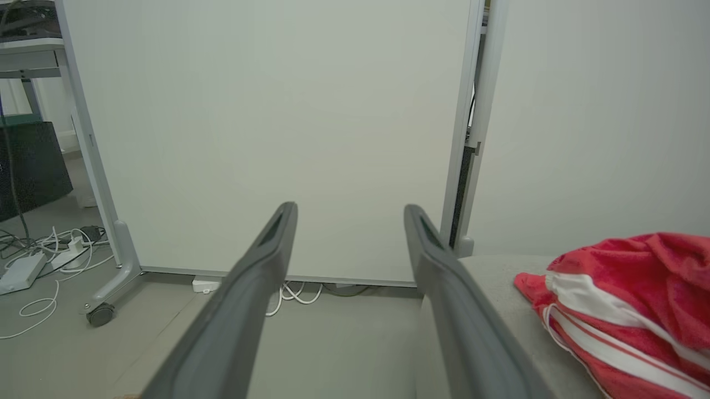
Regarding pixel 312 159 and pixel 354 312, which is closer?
pixel 312 159

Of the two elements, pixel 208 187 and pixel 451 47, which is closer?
pixel 451 47

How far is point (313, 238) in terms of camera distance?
797 millimetres

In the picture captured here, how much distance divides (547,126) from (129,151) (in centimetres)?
109.4

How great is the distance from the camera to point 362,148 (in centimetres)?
69.1

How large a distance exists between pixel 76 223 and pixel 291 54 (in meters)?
1.615

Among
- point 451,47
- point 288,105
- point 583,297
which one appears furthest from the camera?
point 288,105

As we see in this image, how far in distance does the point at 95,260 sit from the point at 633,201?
1815 millimetres

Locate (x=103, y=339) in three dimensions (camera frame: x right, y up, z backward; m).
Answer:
(-0.675, -0.386, -0.700)

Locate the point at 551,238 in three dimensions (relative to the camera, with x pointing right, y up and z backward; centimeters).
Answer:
(55.8, -11.5, -74.4)

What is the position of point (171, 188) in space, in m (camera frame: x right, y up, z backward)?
(-0.520, 0.027, -0.770)

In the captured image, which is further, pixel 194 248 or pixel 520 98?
pixel 194 248

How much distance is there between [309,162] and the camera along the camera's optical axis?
0.714 metres

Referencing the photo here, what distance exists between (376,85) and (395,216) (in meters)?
0.346

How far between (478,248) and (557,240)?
0.219 meters

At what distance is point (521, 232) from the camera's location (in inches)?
29.33

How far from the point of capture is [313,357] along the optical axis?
0.675m

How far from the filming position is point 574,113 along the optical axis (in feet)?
2.029

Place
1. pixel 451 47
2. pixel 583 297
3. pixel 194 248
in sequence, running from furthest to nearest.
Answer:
pixel 194 248
pixel 451 47
pixel 583 297

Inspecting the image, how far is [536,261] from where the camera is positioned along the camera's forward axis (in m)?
0.455

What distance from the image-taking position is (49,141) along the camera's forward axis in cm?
160.7

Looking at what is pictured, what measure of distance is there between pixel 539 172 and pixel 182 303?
3.591 ft

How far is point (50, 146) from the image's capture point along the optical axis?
1.623 metres
